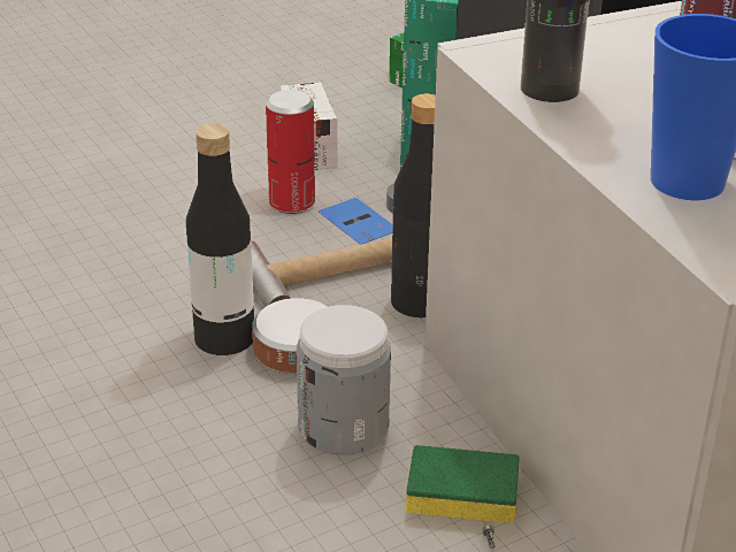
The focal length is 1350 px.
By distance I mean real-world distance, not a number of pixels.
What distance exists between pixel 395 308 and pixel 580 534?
0.36m

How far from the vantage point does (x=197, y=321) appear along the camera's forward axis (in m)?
1.32

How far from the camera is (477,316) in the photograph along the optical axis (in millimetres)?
1211

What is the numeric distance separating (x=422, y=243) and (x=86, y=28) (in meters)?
0.85

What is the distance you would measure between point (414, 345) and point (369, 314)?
0.16 metres

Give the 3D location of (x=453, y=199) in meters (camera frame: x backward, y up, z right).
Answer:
(-1.203, 0.068, 0.076)

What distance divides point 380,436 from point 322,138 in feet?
1.66

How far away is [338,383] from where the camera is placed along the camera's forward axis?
3.795 ft

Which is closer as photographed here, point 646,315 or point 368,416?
point 646,315

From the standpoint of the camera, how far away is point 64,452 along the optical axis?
1.21m

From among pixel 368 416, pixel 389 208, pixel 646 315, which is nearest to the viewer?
pixel 646 315

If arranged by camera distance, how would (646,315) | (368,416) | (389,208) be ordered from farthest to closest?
(389,208), (368,416), (646,315)

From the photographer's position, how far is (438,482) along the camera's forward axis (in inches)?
44.95

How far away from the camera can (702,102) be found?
90.6 centimetres

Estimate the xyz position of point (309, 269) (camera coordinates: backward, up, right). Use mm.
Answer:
(-1420, 7, -61)

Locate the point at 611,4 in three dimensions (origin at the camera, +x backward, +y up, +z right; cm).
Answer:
(-165.3, 33.3, 29.8)

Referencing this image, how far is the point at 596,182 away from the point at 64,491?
530mm

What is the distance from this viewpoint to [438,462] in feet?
3.81

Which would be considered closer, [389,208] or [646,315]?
[646,315]

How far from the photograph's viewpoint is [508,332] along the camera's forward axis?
115.8cm

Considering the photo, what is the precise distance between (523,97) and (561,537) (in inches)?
14.42

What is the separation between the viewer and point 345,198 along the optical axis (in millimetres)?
1578
